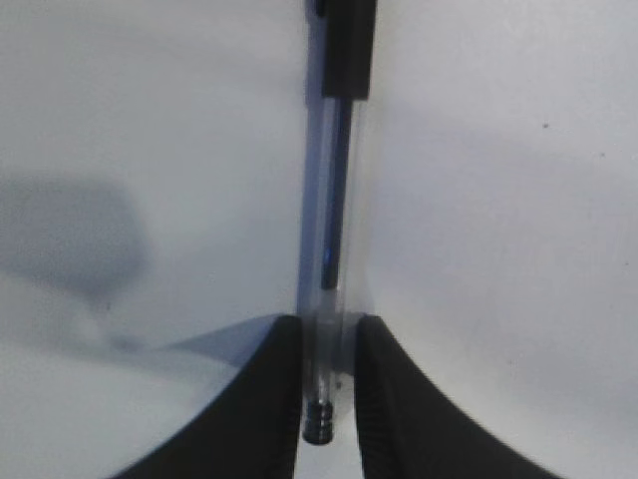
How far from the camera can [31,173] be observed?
0.11 meters

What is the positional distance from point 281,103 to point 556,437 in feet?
0.36

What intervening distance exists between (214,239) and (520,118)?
75 millimetres

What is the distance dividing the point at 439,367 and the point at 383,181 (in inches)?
1.96

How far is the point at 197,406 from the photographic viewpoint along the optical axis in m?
0.12

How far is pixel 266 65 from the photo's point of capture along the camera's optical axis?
0.347 feet

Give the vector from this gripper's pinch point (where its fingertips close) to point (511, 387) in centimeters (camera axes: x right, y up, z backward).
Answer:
(4.7, -1.0, -0.6)

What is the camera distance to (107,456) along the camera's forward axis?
0.12m

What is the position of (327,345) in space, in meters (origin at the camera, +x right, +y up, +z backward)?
(0.002, -0.029, -0.117)

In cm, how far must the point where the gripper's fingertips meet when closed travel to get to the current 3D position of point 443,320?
2.9

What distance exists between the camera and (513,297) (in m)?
0.12

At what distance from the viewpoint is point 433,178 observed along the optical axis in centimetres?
11.3

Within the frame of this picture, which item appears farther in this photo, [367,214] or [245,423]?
[367,214]

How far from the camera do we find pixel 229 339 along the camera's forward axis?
11.9 centimetres

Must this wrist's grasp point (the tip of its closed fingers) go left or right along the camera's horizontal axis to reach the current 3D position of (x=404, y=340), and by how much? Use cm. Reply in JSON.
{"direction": "right", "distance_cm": 1.9}

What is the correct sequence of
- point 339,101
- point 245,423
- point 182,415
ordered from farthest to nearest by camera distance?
point 182,415
point 339,101
point 245,423

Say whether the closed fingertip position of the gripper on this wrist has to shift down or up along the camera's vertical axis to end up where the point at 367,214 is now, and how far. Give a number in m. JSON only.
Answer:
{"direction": "up", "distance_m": 0.034}

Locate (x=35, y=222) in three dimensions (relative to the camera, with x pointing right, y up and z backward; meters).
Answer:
(-0.064, 0.000, -0.111)

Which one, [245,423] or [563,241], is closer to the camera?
[245,423]

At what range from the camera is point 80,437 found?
0.12 metres

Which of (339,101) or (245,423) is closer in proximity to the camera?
(245,423)

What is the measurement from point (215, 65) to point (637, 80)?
9.3 cm

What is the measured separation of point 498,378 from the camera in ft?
0.41

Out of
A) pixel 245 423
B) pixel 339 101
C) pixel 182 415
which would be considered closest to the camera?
pixel 245 423

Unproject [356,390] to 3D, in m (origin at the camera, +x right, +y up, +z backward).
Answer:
(0.008, -0.038, -0.113)

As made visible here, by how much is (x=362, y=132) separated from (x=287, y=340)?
4.8cm
